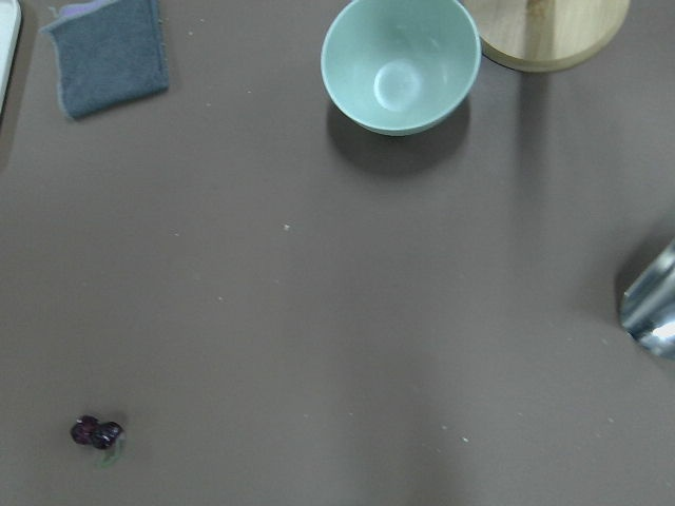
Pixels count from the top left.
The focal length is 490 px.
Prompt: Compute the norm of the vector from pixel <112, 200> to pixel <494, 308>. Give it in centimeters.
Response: Approximately 39.9 cm

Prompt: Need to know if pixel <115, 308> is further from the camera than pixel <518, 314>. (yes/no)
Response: Yes

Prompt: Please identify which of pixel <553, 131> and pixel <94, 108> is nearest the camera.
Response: Pixel <553, 131>

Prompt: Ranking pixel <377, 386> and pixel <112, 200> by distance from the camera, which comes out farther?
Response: Pixel <112, 200>

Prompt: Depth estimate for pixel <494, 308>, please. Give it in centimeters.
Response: Approximately 42.7 cm

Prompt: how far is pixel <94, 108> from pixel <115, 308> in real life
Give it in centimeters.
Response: Approximately 21.8 cm

